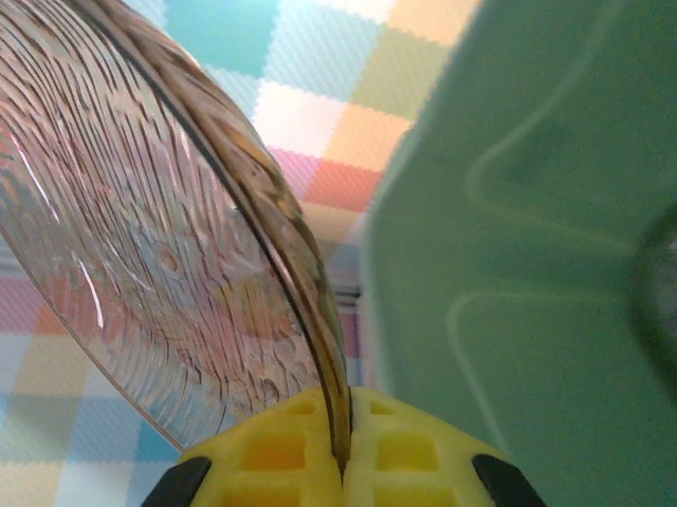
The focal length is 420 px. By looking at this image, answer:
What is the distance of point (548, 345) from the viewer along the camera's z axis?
23.1 centimetres

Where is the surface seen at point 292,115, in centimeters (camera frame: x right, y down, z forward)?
(-4.3, -14.6, 43.5)

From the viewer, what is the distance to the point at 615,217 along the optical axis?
0.26 m

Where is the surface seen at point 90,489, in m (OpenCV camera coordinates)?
(-0.329, 0.318, 0.556)

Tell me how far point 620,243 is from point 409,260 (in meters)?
0.15

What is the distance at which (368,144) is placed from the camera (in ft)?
1.55

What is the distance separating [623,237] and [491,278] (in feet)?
0.33

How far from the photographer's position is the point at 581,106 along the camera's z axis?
0.651 feet

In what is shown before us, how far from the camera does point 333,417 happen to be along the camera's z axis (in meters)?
0.07

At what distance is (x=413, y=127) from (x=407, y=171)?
25mm

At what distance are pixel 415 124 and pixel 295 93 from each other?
0.23 metres

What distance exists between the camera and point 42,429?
1.869 ft

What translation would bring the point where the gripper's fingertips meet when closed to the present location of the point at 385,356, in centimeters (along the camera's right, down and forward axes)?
(2.4, 1.4, 10.9)

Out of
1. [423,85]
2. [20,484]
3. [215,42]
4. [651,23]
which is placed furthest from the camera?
[20,484]

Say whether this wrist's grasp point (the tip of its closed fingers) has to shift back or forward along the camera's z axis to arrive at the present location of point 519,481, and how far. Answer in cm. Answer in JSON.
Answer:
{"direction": "back", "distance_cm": 3.6}

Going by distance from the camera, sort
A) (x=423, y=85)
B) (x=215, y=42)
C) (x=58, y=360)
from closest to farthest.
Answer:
1. (x=215, y=42)
2. (x=423, y=85)
3. (x=58, y=360)

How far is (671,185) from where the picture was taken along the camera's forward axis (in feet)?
0.78

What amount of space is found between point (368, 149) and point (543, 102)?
0.959 ft

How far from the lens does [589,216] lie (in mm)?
256

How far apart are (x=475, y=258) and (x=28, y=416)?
64.1 centimetres

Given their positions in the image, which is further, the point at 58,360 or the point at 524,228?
the point at 58,360

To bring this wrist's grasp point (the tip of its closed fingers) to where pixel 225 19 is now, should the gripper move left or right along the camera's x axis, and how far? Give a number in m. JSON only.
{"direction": "left", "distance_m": 0.091}

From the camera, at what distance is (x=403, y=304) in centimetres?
22.3

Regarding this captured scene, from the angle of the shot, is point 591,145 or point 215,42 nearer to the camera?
point 591,145

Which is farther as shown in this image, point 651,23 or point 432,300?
point 432,300

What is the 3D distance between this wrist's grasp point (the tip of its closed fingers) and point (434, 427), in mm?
27

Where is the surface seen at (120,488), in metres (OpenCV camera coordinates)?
(-0.294, 0.322, 0.567)
